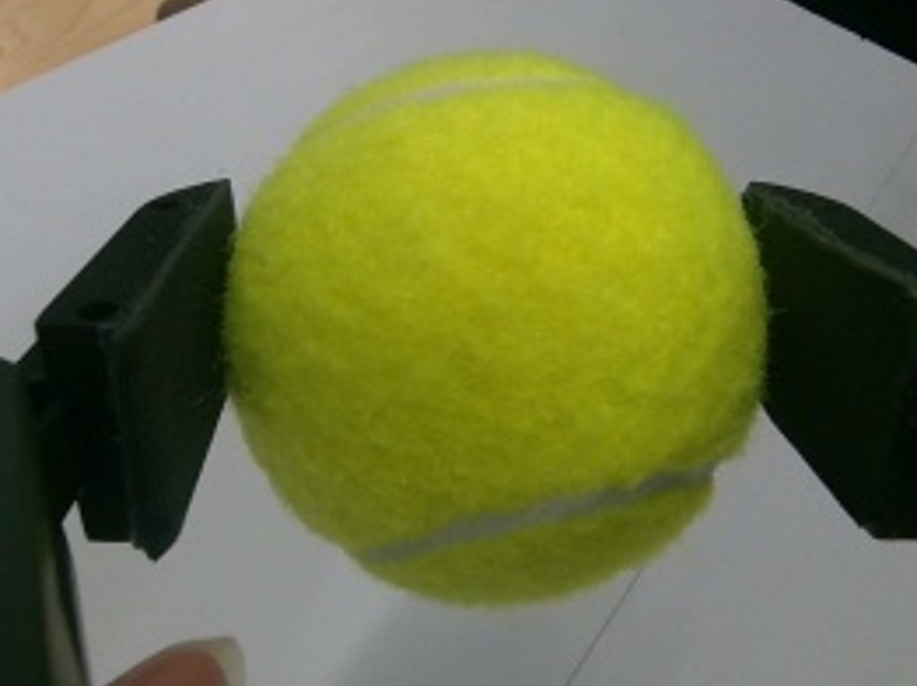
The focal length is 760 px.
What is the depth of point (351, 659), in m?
0.196
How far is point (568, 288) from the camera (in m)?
0.080
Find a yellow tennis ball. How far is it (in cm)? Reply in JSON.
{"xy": [495, 320], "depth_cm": 8.0}
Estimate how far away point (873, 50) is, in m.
0.424
